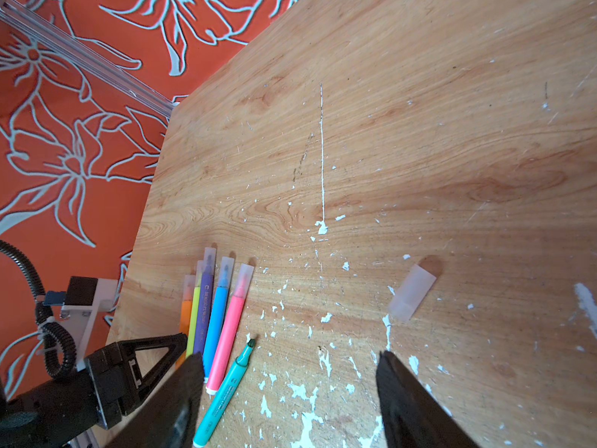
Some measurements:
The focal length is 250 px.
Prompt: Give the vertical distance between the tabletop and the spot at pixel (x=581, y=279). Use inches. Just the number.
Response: 0.0

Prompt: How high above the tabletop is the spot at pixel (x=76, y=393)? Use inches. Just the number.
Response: 4.6

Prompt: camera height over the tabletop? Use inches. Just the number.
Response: 7.6

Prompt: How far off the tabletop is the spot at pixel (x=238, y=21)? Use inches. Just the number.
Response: 1.0

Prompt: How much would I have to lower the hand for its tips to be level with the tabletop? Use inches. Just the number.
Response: 4.5

